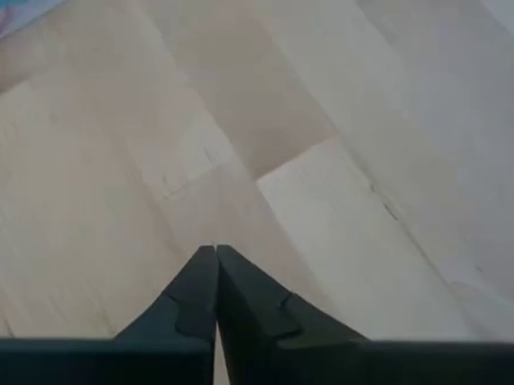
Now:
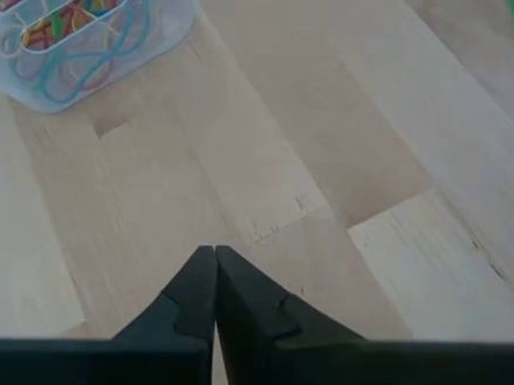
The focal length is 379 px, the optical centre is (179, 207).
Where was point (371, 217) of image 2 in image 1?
[278, 168]
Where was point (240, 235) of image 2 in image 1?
[150, 192]
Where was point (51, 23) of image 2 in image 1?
out of view
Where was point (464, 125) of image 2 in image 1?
[365, 72]
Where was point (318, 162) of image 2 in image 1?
[227, 114]
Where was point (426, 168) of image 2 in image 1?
[330, 116]
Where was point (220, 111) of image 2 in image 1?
[127, 64]
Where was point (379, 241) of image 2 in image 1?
[285, 190]
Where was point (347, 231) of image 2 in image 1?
[256, 183]
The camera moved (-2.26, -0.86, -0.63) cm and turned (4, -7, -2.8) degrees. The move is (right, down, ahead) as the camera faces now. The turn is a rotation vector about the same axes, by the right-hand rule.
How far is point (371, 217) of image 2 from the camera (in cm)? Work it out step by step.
Match in image 1: (278, 168)
Lens distortion: small
Corrected for the turn = (278, 168) rotated by (-4, 7, 2.8) degrees = (330, 200)
Disparity in x = 330 − 371 = -41 px
Pixels from centre = 330 − 179 = 151 px
Depth = (focal length × move right − pixels from centre × move ahead) / disparity = (379 × (-2.26) − 151 × (-0.63)) / (-41) = (-856.54 − (-95.13)) / (-41) = -761.41 / (-41) = 18.6 cm
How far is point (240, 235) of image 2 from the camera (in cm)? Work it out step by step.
Match in image 1: (150, 192)
Lens distortion: small
Corrected for the turn = (150, 192) rotated by (-4, 7, 2.8) degrees = (196, 218)
Disparity in x = 196 − 240 = -44 px
Pixels from centre = 196 − 179 = 17 px
Depth = (focal length × move right − pixels from centre × move ahead) / disparity = (379 × (-2.26) − 17 × (-0.63)) / (-44) = (-856.54 − (-10.71)) / (-44) = -845.83 / (-44) = 19.2 cm
